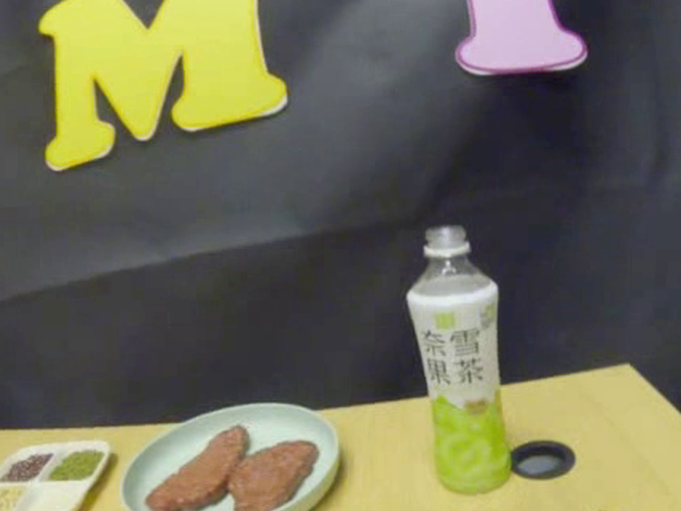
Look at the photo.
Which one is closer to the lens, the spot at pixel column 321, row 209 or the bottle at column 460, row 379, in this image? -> bottle at column 460, row 379
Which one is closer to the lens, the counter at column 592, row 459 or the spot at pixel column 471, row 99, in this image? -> counter at column 592, row 459
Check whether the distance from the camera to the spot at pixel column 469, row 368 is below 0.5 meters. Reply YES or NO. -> YES
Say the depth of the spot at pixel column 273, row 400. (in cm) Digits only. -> 65
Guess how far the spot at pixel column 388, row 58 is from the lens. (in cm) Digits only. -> 60
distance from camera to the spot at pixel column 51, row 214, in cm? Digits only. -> 63
